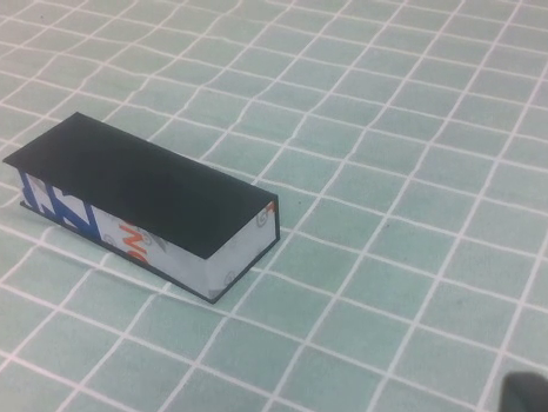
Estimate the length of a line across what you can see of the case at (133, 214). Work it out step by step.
True size ≈ 7.5 cm
Opposite edges: (115, 252), (166, 150)
Apparent size = sqrt((166 - 115)^2 + (252 - 150)^2) = 114 px
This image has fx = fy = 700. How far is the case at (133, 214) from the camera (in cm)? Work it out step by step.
Depth = focal length * true size / apparent size = 700 * 7.5 / 114 = 46.1 cm
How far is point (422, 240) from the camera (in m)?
0.438
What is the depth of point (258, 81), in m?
0.575
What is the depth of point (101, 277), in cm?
43.0
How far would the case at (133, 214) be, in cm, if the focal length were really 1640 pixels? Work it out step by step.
Depth = focal length * true size / apparent size = 1640 * 7.5 / 114 = 107.9 cm
